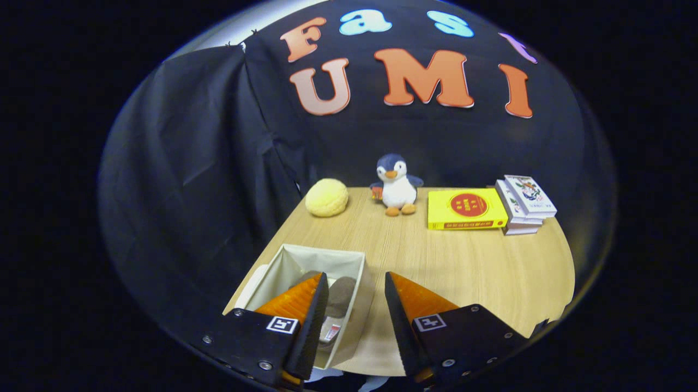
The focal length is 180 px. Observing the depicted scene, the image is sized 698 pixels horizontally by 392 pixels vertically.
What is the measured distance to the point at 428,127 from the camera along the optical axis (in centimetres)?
59.5

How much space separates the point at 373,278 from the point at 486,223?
378 mm

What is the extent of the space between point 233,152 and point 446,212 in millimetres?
985

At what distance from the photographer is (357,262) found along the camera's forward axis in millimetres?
306

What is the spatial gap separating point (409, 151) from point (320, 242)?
1.769ft

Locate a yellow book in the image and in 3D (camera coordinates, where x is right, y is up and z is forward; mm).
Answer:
(466,209), at (351, -22, 487)

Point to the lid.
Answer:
(251, 286)

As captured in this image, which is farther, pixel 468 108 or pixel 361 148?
pixel 361 148

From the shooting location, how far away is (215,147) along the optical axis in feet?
1.993

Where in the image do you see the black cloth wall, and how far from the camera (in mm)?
(207, 152), 574 mm

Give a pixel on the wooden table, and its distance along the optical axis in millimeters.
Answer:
(469, 272), 362 millimeters

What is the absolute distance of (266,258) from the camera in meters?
0.542

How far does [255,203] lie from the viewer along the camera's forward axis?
3.021ft

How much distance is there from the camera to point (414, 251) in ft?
1.532

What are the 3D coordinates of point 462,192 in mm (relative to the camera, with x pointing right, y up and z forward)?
(387, 44, 561)

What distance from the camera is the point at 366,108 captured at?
0.635 metres

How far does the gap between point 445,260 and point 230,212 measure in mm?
944

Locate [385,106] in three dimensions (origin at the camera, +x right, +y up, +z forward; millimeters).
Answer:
(121, 437, 601)

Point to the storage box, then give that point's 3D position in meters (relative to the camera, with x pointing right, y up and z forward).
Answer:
(354, 313), at (0.000, -0.196, 0.226)

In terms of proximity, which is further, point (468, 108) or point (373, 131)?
point (373, 131)

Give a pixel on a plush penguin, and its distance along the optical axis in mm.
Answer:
[396,185], 575 mm

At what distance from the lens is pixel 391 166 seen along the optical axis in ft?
1.778

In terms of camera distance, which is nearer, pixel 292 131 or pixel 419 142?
pixel 419 142
